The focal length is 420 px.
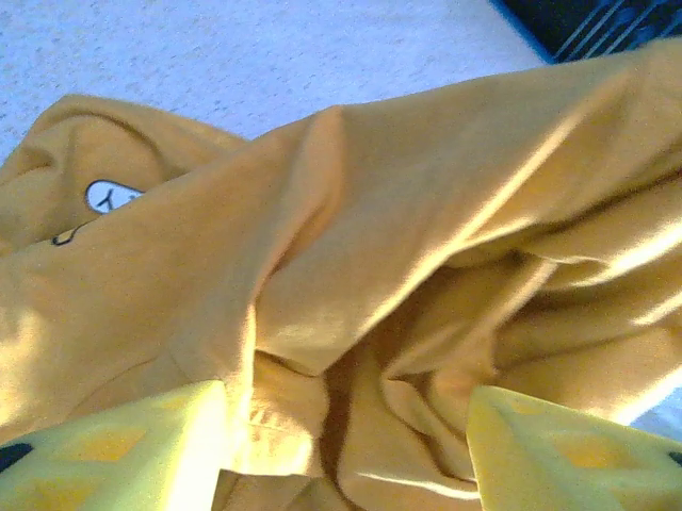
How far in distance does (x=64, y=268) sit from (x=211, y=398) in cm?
12.5

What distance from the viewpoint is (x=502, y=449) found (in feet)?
0.24

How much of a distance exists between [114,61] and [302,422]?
0.35 meters

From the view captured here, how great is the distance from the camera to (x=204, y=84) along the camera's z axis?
36.4 cm

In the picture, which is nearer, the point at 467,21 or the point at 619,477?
the point at 619,477

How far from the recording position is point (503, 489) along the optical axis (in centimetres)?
7.4

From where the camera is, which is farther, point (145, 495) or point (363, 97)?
point (363, 97)

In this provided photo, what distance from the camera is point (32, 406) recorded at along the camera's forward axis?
166 mm

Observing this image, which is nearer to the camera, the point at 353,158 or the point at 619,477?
the point at 619,477

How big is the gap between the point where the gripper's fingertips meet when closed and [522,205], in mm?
72

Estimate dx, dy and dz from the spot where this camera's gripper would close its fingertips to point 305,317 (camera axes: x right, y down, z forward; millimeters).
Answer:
(-12, -15, 31)

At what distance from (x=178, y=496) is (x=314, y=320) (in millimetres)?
62

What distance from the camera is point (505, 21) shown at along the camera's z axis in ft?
2.07

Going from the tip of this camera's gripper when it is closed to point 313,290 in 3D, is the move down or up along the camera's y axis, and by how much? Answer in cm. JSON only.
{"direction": "up", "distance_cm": 2.4}

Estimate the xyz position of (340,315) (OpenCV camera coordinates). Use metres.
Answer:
(0.000, 0.018, 0.123)

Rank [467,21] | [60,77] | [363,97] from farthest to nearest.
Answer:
[467,21] > [363,97] > [60,77]

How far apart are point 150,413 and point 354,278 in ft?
0.21

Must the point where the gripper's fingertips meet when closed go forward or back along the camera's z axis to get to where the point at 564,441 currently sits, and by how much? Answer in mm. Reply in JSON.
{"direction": "back", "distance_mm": 25}

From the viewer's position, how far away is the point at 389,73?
46.2 centimetres

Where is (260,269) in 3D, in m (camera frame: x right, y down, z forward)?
(-0.025, 0.005, 0.129)

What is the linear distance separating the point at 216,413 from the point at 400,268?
6.0 cm

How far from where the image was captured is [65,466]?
0.194 feet

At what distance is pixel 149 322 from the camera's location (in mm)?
178

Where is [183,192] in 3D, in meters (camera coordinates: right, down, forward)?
(-0.065, -0.026, 0.172)

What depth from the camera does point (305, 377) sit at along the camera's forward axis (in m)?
0.14

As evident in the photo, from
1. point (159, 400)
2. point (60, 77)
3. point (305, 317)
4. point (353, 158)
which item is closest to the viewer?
point (159, 400)
